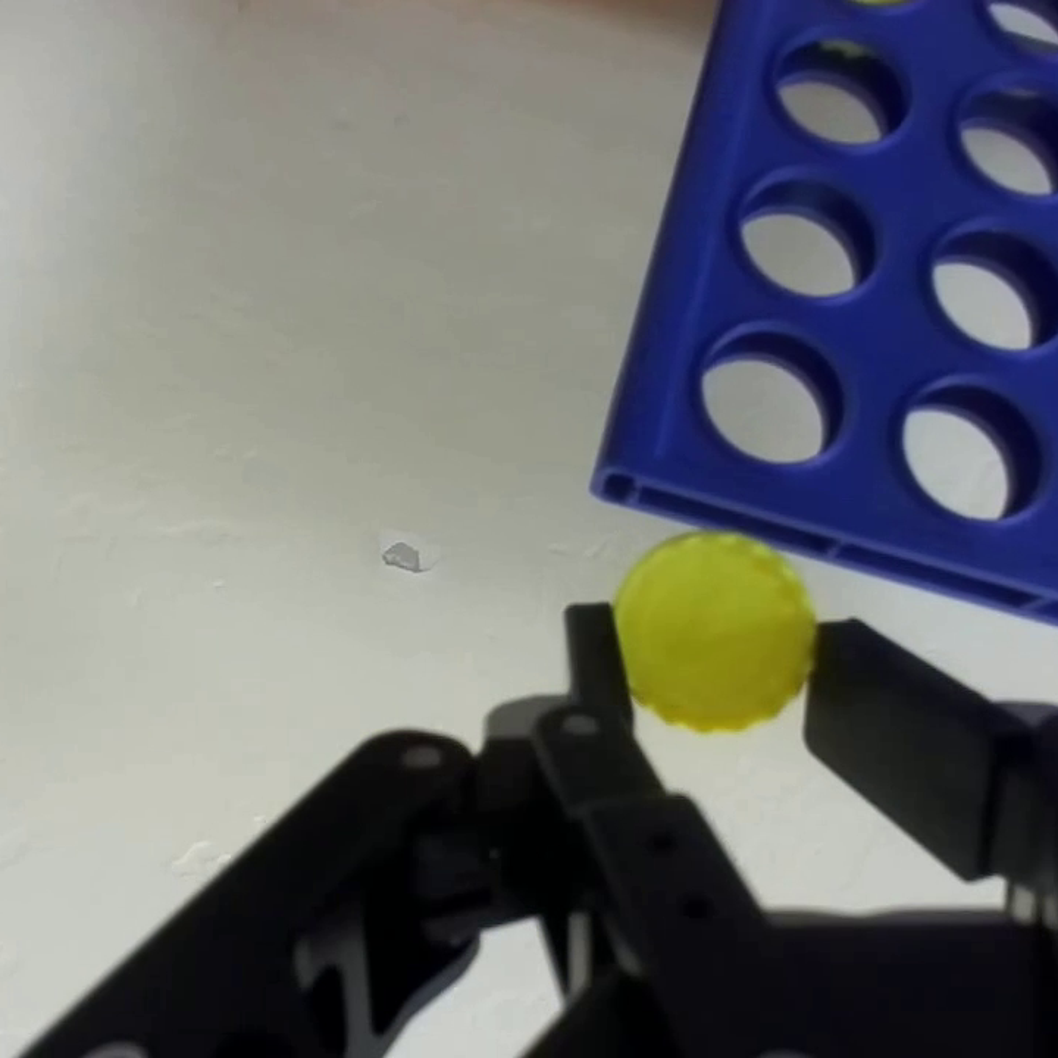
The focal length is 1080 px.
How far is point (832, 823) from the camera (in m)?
0.35
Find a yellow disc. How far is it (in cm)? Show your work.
Pixel: (716, 623)
Edge pixels: (696, 532), (737, 731)
Apparent span = √((737 − 696)² + (731 − 532)²) = 203 px
True span ≈ 3.0 cm
Distance = focal length × true span ÷ apparent span = 1080 × 3.0 ÷ 203 = 16.0 cm
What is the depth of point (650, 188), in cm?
40.6
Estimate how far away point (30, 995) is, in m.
0.31
